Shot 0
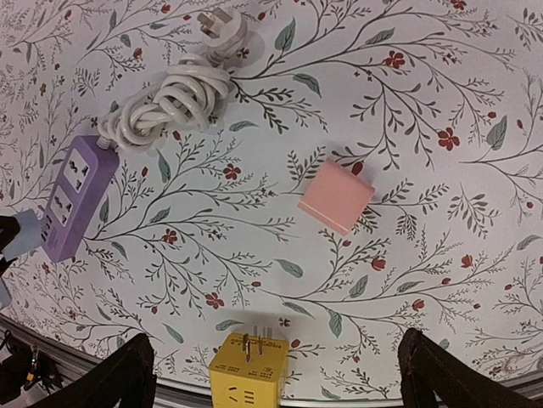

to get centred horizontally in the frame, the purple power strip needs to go right.
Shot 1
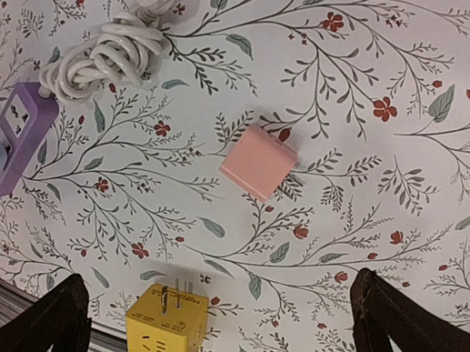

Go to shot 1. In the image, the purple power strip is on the left.
